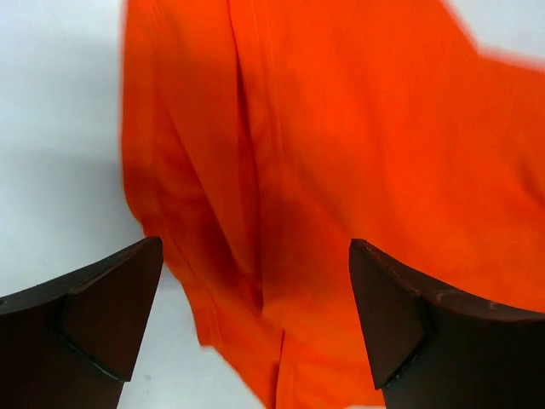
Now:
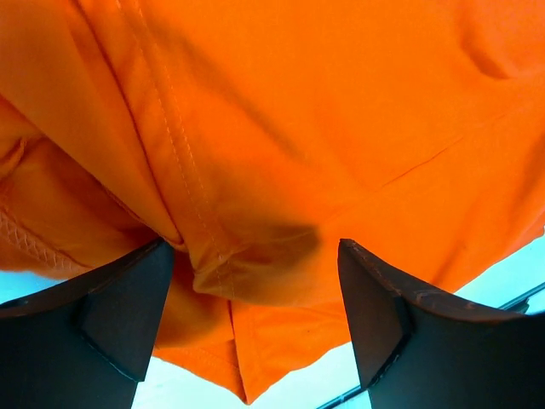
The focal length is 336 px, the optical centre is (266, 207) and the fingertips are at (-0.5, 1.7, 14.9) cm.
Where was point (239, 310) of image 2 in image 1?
[289, 342]
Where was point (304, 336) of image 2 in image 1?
[335, 383]
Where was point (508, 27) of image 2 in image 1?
out of view
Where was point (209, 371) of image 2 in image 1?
[257, 385]
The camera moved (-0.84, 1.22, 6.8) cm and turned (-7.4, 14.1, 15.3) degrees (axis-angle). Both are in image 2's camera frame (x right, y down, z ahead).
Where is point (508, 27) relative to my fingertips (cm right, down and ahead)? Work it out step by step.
Same point in image 1: out of view, so can't triangulate
Depth ≈ 20.1 cm
Right of the camera ≈ 14.7 cm
Down from the camera ≈ -10.9 cm
From the fingertips = (right, down, depth) − fingertips = (14.7, -10.9, 20.1) − (-0.5, 1.7, 14.9) = (15.2, -12.6, 5.2) cm
Between the fingers? no
